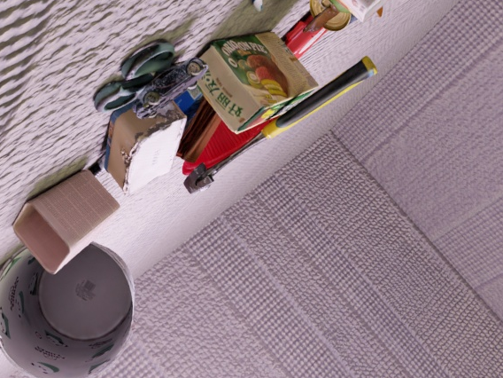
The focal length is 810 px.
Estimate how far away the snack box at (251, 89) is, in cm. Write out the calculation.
Edges: (220, 38), (278, 116)
Actual size: about 13.9 cm
Apparent size = sqrt((278 - 220)^2 + (116 - 38)^2) = 97 px
Depth = focal length * actual size / apparent size = 810 * 13.9 / 97 = 116.1 cm
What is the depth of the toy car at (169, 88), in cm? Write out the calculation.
Edges: (134, 112), (202, 60)
Actual size: about 10.1 cm
Apparent size = sqrt((202 - 134)^2 + (112 - 60)^2) = 86 px
Depth = focal length * actual size / apparent size = 810 * 10.1 / 86 = 95.1 cm
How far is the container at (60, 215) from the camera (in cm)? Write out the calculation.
Edges: (27, 249), (103, 185)
Actual size: about 13.7 cm
Apparent size = sqrt((103 - 27)^2 + (249 - 185)^2) = 99 px
Depth = focal length * actual size / apparent size = 810 * 13.7 / 99 = 112.1 cm
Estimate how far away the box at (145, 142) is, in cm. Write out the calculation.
Edges: (130, 109), (130, 193)
Actual size: about 11.3 cm
Apparent size = 193 - 109 = 84 px
Depth = focal length * actual size / apparent size = 810 * 11.3 / 84 = 109.0 cm
